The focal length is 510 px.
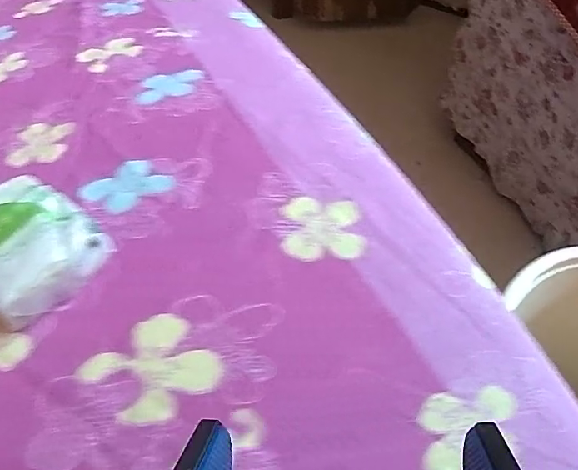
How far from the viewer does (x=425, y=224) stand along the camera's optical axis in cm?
23.5

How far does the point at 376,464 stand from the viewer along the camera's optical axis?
0.16m

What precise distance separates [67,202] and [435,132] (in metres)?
0.94

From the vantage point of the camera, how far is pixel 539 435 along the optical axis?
0.16 m

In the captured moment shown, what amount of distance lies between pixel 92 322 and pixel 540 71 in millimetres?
771

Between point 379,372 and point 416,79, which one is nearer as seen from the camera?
point 379,372

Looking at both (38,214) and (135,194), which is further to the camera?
(135,194)

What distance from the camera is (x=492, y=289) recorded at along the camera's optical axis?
8.43 inches

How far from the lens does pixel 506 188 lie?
90.2cm

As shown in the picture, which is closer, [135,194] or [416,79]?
[135,194]

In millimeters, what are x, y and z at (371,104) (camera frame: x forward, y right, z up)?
(1100, 174, 290)

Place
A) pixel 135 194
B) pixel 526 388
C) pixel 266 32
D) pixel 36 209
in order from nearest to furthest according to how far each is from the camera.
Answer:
pixel 526 388
pixel 36 209
pixel 135 194
pixel 266 32

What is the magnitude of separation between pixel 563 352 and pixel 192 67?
39.9cm

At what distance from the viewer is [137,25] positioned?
365mm

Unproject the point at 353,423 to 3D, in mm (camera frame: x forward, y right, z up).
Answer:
(166, 21, -64)

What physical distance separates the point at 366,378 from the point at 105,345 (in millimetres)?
98

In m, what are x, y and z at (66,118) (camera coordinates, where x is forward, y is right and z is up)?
(0.279, -0.131, 0.071)

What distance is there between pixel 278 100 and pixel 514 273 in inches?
25.36

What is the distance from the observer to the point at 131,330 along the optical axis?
186 millimetres

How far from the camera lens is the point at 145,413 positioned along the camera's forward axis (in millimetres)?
164

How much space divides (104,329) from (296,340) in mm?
74

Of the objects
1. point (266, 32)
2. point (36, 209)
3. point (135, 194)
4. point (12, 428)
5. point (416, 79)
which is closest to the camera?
point (12, 428)

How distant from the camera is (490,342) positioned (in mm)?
192
